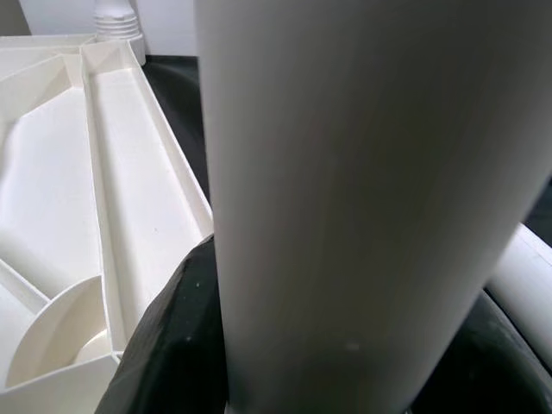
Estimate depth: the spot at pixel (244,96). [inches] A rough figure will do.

Roughly 2 in.

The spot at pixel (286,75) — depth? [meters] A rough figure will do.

Maybe 0.05 m.

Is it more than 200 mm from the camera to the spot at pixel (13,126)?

yes

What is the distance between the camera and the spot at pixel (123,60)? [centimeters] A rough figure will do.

Approximately 46 cm.

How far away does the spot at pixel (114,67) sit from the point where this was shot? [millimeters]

Depth: 449 mm.

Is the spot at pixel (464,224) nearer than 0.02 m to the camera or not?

no

